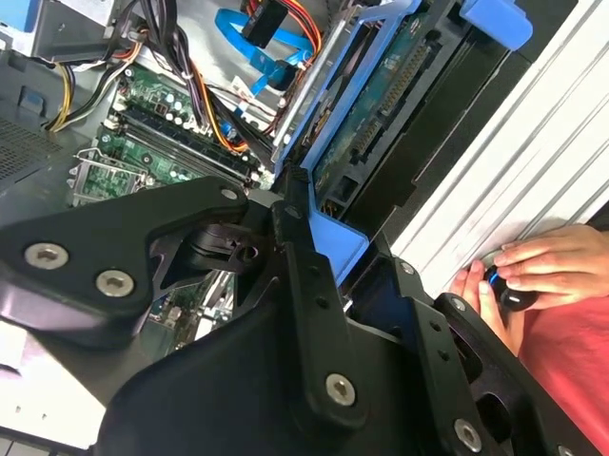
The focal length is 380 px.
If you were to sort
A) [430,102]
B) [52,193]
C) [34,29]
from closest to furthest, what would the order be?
[430,102] → [34,29] → [52,193]

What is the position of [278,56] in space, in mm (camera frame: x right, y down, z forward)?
(-24, -165, 365)

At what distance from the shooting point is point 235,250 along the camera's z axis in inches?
4.23

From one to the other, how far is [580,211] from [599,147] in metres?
0.08

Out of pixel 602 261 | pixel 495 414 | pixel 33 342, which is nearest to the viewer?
pixel 33 342

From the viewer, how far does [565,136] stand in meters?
0.41

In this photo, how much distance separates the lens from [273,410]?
6.2cm

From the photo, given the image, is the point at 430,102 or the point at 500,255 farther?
the point at 500,255

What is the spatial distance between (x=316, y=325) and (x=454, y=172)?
1.309ft

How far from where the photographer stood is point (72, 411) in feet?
0.20

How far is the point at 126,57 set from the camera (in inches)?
12.96

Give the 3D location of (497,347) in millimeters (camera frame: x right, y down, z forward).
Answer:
(54, 34, 104)

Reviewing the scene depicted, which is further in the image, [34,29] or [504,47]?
[34,29]

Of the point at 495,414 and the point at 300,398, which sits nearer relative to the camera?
the point at 300,398

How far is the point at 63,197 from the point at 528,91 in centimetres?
49.3

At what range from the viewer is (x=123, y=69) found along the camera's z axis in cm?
34.6

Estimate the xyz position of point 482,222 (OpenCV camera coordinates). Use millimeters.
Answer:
(218, -4, 456)

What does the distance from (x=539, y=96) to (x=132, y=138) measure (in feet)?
1.37

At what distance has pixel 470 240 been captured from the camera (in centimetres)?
46.7

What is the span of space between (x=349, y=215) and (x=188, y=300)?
383mm

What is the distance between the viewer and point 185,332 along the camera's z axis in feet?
1.47

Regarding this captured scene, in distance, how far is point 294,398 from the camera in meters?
0.06

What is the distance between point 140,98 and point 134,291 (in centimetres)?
35.0
